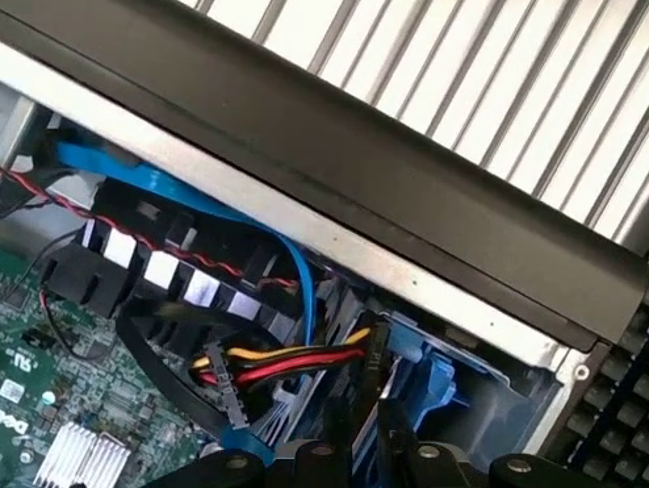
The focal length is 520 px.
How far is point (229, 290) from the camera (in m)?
0.231
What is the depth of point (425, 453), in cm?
11.1
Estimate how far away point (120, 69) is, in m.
0.153
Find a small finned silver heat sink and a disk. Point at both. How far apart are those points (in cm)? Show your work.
Small finned silver heat sink: pixel (84, 455), depth ≈ 31.2 cm
Disk: pixel (434, 386), depth ≈ 19.7 cm
Difference across the image ≈ 20.0 cm
Depth difference = 31.2 - 19.7 = 11.5 cm
Straight-line distance = √(difference across the image² + depth difference²) = √(20.0² + 11.5²) = 23.1 cm
